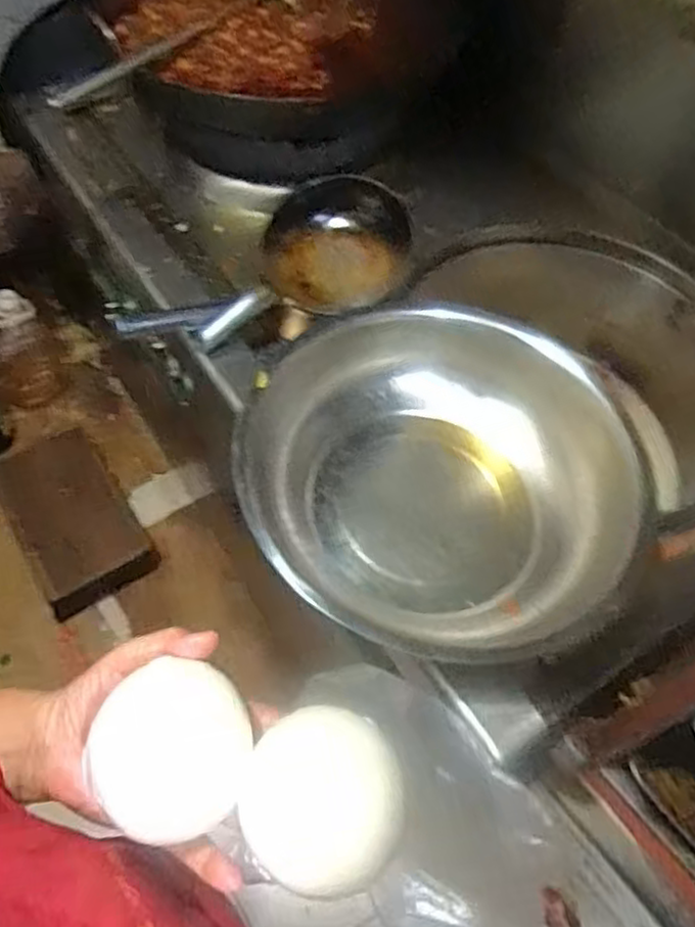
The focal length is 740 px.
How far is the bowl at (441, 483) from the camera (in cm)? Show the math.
Endpoints: (233, 485), (651, 485)
True size ≈ 46.8 cm
Apparent size = 651 − 233 = 418 px
Distance from the camera = focal length × true size / apparent size = 740 × 46.8 / 418 = 82.9 cm
